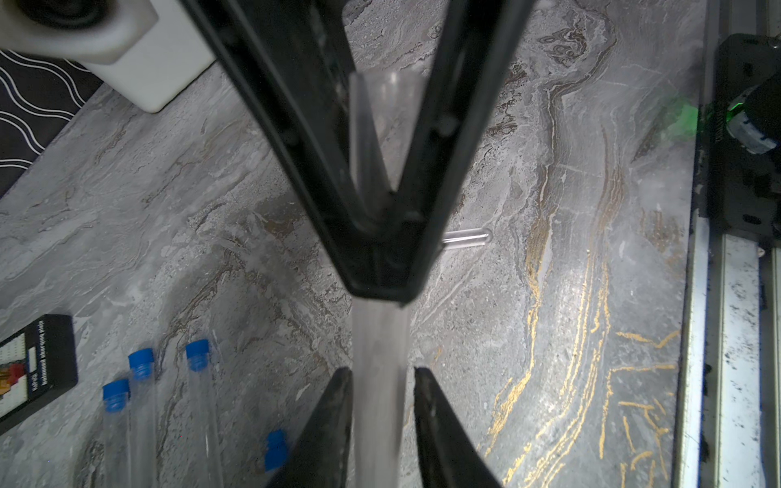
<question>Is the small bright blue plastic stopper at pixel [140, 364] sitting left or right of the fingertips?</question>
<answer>Left</answer>
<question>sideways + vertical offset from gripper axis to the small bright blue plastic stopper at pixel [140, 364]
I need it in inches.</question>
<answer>8.1 inches to the left; 4.3 inches down</answer>
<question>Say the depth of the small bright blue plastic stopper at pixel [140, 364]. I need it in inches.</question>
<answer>9.1 inches</answer>
